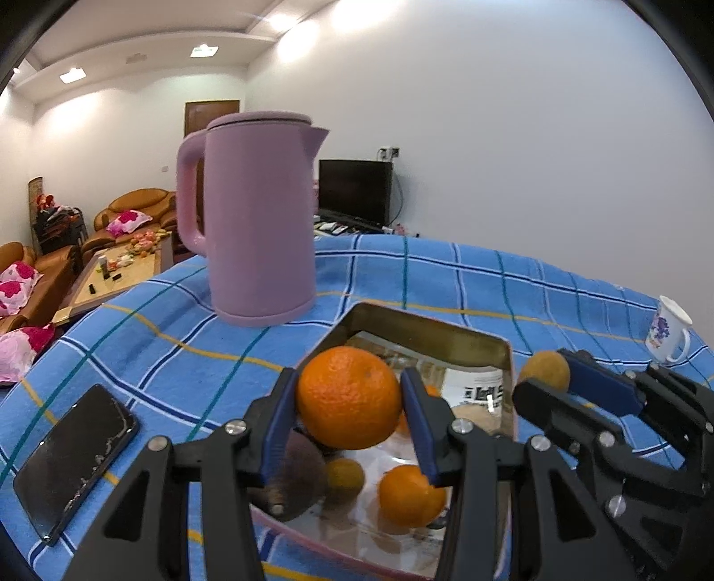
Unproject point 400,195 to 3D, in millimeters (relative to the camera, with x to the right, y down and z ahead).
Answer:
(347, -755, 1743)

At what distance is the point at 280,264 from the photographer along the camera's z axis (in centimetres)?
27.6

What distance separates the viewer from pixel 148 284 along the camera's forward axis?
29.5 cm

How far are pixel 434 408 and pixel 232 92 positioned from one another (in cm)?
476.4

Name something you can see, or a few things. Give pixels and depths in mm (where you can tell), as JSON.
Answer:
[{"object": "phone", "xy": [75, 460]}, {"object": "pink kettle", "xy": [254, 214], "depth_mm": 243}, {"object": "blue checked cloth", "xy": [446, 277], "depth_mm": 367}, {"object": "white mug", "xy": [670, 333]}, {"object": "small yellow-green fruit", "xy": [344, 476], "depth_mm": 130}, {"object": "dark brown fruit", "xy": [296, 473], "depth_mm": 105}]

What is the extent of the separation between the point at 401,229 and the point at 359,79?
51.59 inches

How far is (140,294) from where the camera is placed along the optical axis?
270 mm

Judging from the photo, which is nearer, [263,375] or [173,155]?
[263,375]

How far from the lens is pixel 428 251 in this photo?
0.393 metres

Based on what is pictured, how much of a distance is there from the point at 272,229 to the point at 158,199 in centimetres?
371.0

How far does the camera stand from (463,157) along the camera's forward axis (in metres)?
1.306

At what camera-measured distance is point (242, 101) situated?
3.150 metres

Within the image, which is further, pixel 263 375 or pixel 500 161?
pixel 500 161

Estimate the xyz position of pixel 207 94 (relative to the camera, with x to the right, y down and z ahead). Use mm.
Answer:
(-2115, -3157, 2732)

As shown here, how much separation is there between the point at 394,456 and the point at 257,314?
203 mm

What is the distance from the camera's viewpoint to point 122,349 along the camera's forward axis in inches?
7.94

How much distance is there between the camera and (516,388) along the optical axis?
9.4 centimetres

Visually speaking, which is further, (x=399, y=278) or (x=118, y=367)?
(x=399, y=278)
